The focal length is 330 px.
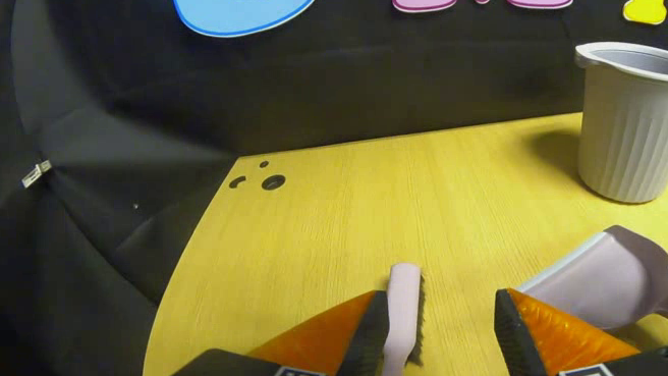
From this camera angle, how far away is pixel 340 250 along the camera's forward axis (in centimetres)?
48.0

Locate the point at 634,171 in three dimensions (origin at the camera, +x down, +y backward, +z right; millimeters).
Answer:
(-12, -313, 415)

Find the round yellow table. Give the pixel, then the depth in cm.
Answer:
(399, 205), 53.4 cm

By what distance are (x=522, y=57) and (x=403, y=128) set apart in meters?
0.29

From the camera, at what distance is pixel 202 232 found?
56.7cm

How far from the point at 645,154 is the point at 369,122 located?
1.620 feet

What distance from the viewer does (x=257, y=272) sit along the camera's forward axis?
0.47 m

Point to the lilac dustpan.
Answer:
(608, 280)

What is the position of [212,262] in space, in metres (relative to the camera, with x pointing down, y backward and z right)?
(0.138, -0.499, -0.206)

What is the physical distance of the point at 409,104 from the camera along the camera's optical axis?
591 millimetres

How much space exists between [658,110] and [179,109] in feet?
2.62

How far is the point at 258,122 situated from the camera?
63.2 centimetres

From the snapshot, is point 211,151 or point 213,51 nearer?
point 213,51

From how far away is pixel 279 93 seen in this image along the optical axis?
1.914 ft

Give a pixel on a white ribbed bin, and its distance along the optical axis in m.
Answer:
(638, 122), 0.266 m

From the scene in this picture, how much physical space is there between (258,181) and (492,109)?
526 millimetres

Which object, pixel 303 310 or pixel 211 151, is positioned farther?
pixel 211 151

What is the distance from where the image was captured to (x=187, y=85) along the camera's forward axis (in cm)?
56.0

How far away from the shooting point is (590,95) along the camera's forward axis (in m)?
0.33

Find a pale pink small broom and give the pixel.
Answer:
(399, 331)

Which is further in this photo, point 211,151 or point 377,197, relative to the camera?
point 211,151
